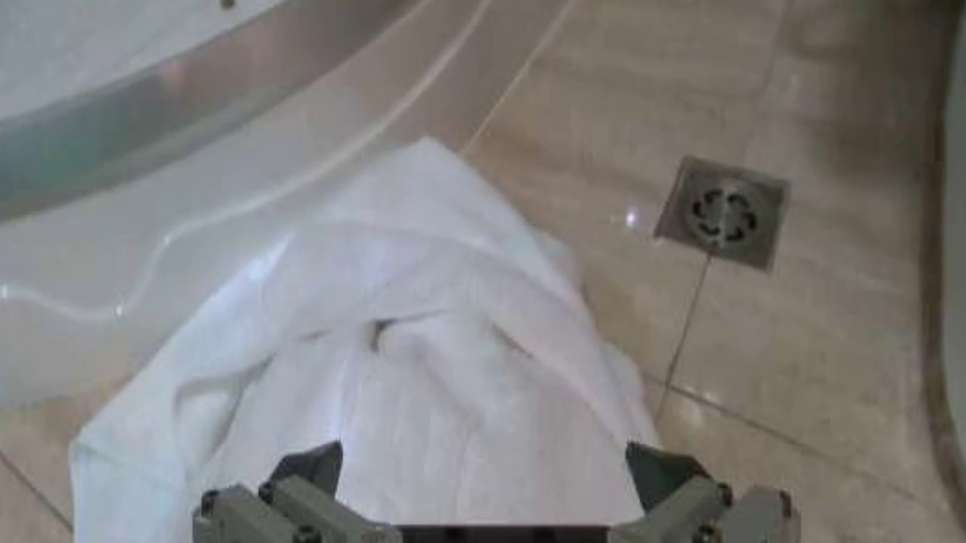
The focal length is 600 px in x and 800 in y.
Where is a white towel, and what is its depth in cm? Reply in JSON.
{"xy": [415, 327], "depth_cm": 37.8}
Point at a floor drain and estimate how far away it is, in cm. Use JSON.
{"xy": [724, 211], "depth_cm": 57.7}
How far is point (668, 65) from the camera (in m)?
0.72
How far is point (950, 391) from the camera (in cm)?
41.9
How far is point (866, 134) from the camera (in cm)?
60.3
